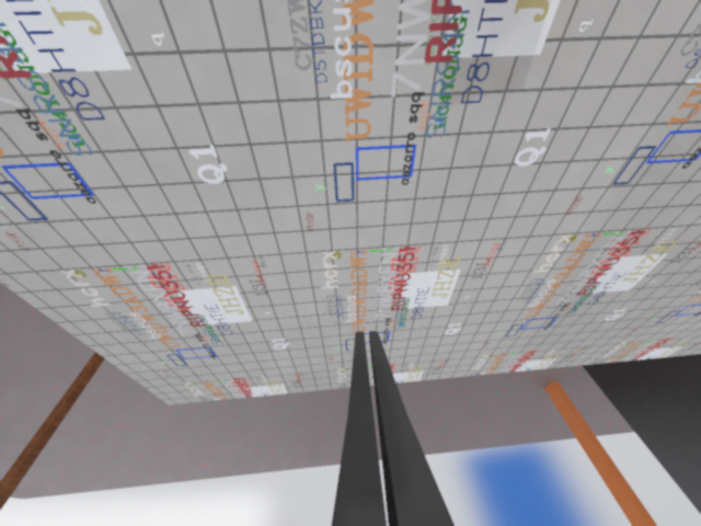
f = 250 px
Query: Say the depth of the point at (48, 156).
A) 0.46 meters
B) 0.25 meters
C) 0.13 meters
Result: C
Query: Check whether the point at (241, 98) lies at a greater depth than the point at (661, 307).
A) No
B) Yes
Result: A
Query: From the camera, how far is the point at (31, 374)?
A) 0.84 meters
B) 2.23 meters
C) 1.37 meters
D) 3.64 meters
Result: C
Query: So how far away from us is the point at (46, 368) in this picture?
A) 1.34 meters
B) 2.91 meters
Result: A
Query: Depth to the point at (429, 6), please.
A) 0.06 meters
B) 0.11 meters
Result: B
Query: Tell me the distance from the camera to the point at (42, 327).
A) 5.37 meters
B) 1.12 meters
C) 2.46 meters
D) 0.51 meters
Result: B
